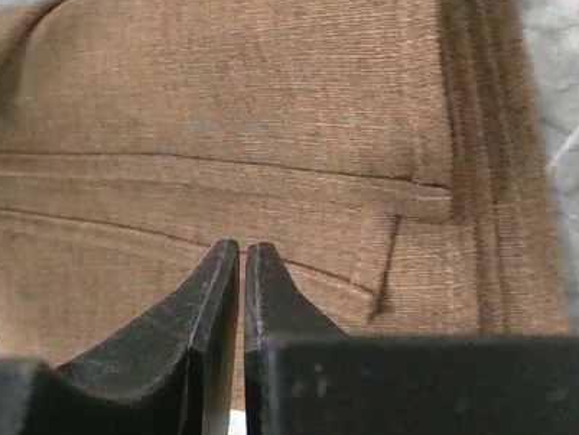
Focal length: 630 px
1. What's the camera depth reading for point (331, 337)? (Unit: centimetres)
3.5 centimetres
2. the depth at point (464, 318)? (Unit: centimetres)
16.8 centimetres
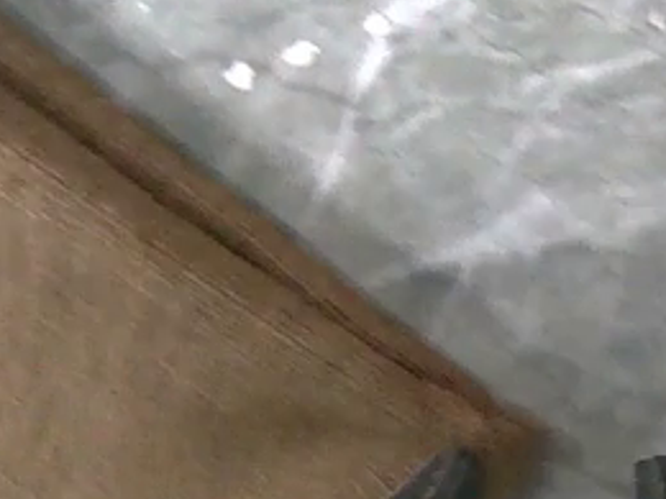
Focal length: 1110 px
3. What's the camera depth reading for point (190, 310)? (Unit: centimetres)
17.8 centimetres
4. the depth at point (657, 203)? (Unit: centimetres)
14.2 centimetres
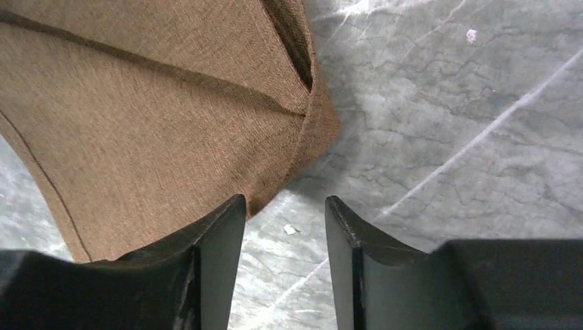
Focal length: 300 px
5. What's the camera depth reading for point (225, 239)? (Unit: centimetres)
10.9 centimetres
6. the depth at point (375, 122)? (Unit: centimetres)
14.4 centimetres
